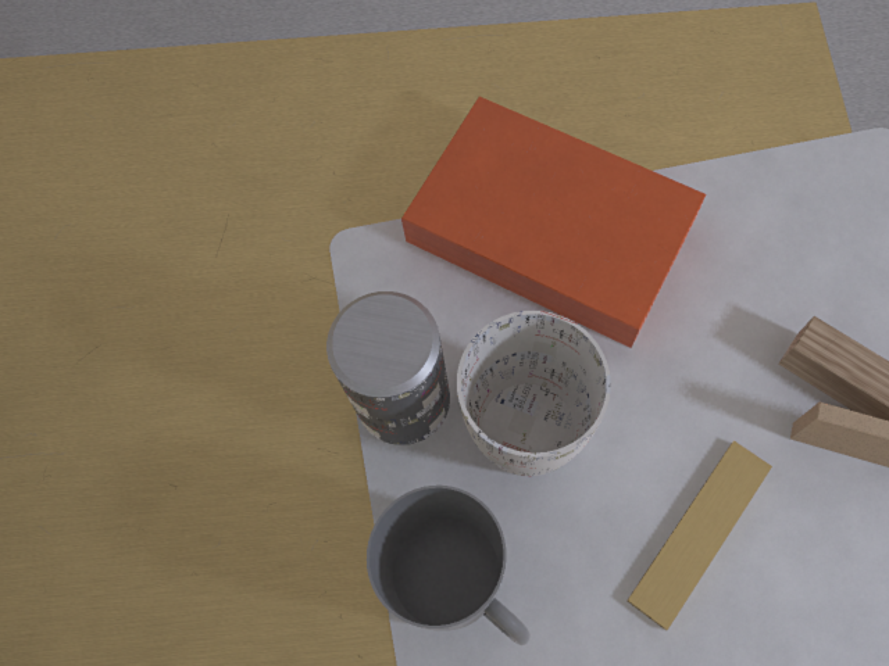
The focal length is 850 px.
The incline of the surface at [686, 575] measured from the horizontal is 0 deg.
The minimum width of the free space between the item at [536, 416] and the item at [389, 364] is 0.5 inches.
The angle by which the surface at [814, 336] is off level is 0 deg.
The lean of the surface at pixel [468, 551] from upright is 90 deg.
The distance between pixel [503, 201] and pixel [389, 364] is 7.4 inches.
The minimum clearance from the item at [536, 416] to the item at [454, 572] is 1.1 inches.
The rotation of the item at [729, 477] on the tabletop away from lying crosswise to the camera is 52 deg.
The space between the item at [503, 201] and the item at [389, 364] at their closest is 3.1 inches.
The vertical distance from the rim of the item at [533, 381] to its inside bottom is 4.1 inches.
